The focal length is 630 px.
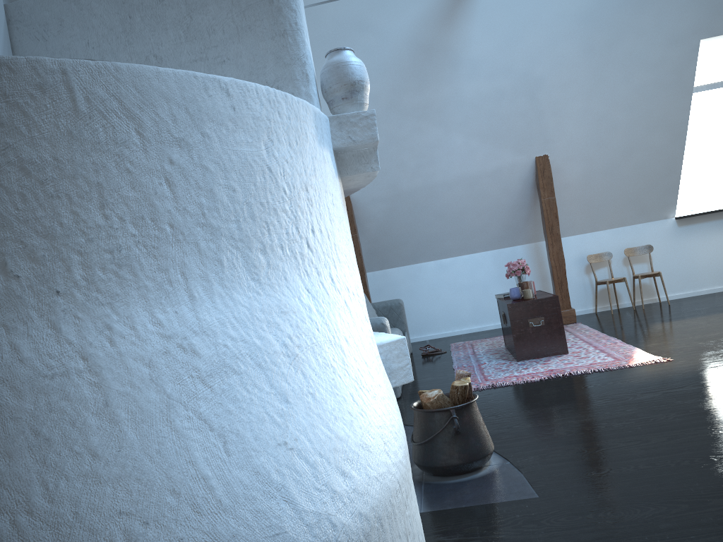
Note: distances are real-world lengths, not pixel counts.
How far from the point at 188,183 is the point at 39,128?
1.21ft

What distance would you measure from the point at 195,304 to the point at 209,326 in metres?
0.07

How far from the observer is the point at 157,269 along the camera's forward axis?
1556 mm

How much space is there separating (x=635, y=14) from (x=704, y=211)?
9.40ft

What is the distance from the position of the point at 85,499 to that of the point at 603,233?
7202mm

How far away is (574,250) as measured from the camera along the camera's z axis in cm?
752

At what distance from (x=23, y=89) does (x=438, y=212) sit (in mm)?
6056

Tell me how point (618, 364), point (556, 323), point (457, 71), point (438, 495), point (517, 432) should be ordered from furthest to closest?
point (457, 71) → point (556, 323) → point (618, 364) → point (517, 432) → point (438, 495)

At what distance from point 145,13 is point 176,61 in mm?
229

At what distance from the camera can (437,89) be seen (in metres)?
6.25

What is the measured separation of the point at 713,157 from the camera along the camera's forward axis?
21.6 m

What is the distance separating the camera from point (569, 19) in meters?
5.83

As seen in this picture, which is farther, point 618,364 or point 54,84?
point 618,364

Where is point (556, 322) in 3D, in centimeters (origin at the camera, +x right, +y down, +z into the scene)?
(161, 43, 519)

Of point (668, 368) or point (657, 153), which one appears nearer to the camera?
point (668, 368)

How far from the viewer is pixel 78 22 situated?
253cm

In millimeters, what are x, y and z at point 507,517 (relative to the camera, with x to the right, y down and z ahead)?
(526, 891, 2260)

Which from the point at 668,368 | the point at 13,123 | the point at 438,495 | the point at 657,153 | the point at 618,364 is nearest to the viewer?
the point at 13,123

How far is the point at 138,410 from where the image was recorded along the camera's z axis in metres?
1.35

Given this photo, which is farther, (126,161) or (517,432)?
(517,432)

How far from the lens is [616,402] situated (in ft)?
11.5

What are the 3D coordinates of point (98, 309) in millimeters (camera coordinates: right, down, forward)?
(-607, 89, 1445)

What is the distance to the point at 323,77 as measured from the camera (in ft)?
8.33
